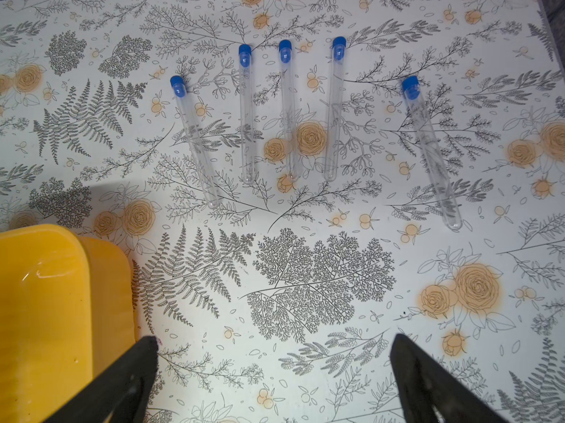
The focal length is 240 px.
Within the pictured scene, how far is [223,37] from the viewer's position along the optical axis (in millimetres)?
303

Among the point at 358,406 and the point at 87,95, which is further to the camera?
the point at 87,95

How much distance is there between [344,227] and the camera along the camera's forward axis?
257 mm

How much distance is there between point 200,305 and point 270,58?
0.284 m

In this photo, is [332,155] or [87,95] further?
[87,95]

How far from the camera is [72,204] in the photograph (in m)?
0.271

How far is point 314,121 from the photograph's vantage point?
0.916 ft

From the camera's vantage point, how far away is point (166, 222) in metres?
0.263

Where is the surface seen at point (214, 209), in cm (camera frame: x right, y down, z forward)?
(-7.7, -0.2, 26.4)

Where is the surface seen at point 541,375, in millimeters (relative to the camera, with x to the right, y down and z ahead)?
(237, 141, 229)

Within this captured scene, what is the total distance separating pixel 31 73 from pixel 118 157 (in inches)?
7.14

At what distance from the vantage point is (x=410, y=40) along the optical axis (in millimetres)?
293

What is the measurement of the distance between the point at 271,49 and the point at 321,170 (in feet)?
0.522

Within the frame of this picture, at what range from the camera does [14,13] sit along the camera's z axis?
0.321 m

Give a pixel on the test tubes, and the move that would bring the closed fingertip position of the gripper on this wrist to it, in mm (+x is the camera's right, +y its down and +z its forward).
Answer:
[289, 113], offset (12, -158, 184)

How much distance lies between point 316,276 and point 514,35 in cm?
34.6

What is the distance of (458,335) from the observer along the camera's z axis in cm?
23.6
